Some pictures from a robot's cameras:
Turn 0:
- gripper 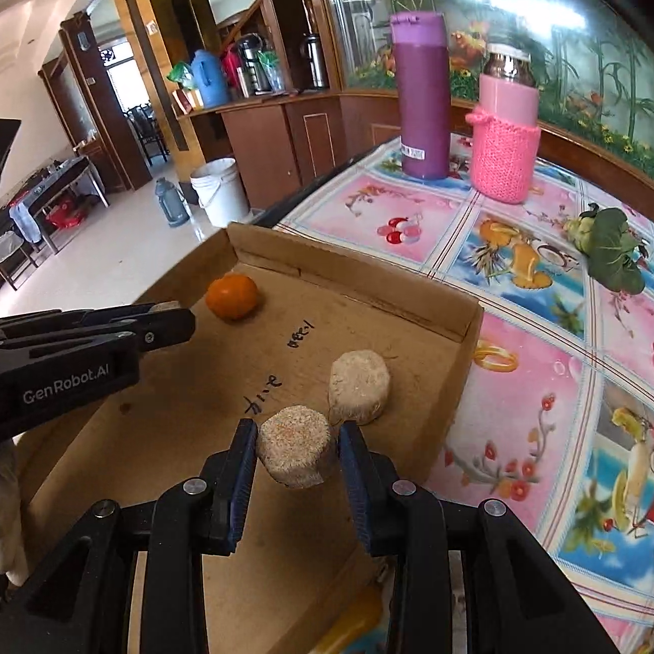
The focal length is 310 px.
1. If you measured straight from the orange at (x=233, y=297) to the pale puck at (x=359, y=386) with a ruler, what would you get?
distance from the orange at (x=233, y=297) to the pale puck at (x=359, y=386) is roughly 105 millimetres
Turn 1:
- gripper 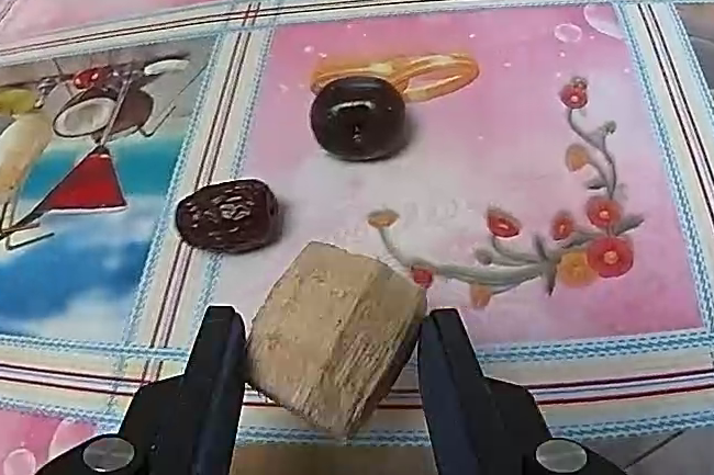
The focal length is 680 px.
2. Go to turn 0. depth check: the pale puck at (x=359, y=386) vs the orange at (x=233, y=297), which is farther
Comparing the orange at (x=233, y=297) and the pale puck at (x=359, y=386), the more distant object is the orange.
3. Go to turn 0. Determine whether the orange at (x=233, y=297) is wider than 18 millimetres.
yes
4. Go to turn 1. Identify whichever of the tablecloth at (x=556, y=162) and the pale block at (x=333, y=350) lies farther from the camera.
Of the tablecloth at (x=556, y=162) and the pale block at (x=333, y=350), the camera is farther from the tablecloth.
